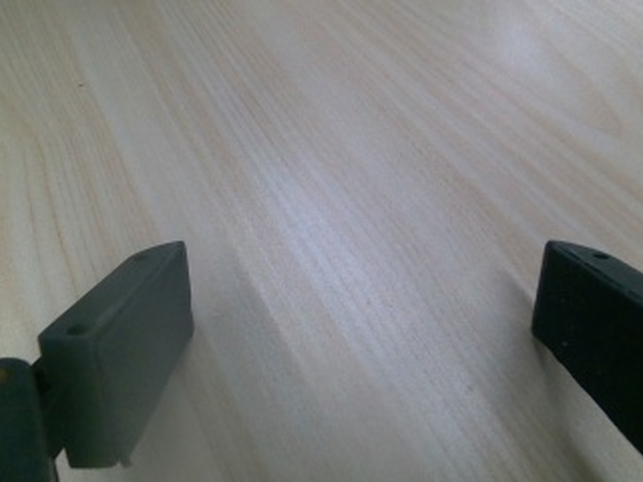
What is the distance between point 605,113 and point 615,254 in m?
0.050

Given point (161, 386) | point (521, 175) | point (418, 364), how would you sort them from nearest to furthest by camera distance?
point (161, 386)
point (418, 364)
point (521, 175)

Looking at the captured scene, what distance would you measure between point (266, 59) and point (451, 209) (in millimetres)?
81

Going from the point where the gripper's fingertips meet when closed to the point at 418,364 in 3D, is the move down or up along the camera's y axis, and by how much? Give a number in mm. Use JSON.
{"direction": "down", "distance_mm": 22}

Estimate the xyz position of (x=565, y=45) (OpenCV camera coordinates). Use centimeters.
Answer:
(8.5, -6.8, 14.9)

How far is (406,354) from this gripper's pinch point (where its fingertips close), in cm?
2.5

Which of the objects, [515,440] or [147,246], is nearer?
[515,440]

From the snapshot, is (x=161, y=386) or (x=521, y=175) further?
(x=521, y=175)

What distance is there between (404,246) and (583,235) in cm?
4.8

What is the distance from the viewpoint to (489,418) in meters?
0.093

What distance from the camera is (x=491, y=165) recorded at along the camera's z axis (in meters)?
0.125

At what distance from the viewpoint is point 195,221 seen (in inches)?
4.63

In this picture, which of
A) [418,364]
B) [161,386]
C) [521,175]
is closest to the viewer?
[161,386]

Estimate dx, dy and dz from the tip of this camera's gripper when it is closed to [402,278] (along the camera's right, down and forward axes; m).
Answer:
(0.011, 0.003, -0.003)

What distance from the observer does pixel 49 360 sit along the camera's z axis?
5.8 cm

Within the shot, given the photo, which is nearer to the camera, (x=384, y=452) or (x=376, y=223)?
(x=384, y=452)

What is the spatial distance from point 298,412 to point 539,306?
0.194 feet

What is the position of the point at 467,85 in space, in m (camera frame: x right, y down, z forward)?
(0.047, -0.050, 0.141)

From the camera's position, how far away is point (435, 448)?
0.091 m

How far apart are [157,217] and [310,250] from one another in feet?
0.140

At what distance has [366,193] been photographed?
0.121m

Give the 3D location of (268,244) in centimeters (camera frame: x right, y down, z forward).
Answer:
(-1.4, 0.1, 11.4)

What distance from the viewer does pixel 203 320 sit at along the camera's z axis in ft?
0.343

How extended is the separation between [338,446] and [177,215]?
0.071 m

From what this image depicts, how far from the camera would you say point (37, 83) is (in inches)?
5.64

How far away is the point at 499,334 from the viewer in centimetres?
10.2

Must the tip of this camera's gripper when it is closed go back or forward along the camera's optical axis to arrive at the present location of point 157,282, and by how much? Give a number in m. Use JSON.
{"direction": "back", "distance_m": 0.037}
